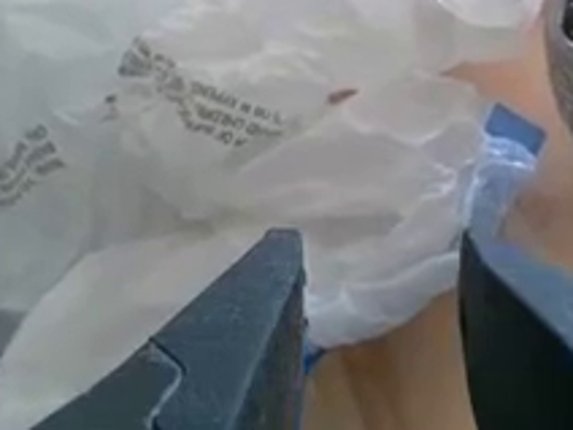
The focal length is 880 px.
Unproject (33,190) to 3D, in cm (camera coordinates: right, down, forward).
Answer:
(-11.1, -1.2, 39.0)

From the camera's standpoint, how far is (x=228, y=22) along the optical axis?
349 millimetres

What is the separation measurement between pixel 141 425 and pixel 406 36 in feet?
1.003

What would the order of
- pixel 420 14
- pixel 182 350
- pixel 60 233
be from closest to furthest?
pixel 182 350 → pixel 420 14 → pixel 60 233

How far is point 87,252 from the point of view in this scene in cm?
39.5

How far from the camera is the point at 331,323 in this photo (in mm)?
299

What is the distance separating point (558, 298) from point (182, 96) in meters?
0.270

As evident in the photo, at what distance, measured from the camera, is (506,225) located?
35.6 centimetres

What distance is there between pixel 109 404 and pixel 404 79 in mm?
297

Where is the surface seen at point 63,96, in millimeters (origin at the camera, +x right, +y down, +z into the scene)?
(-93, -50, 366)

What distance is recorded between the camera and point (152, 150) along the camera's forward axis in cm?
35.1

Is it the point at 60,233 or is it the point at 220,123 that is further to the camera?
the point at 60,233

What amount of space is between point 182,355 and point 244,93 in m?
0.273

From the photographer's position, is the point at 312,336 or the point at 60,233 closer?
the point at 312,336

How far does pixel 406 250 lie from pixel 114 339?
0.397 feet

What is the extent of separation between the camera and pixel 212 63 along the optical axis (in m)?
0.341

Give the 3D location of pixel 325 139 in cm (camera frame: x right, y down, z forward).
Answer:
(1.6, -3.0, 34.5)

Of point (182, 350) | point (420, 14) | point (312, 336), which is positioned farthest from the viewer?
point (420, 14)

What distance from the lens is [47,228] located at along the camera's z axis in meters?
0.403

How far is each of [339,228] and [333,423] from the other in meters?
0.072

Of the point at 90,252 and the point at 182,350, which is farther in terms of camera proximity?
the point at 90,252

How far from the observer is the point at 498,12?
34.7cm

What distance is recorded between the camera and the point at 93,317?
14.22 inches
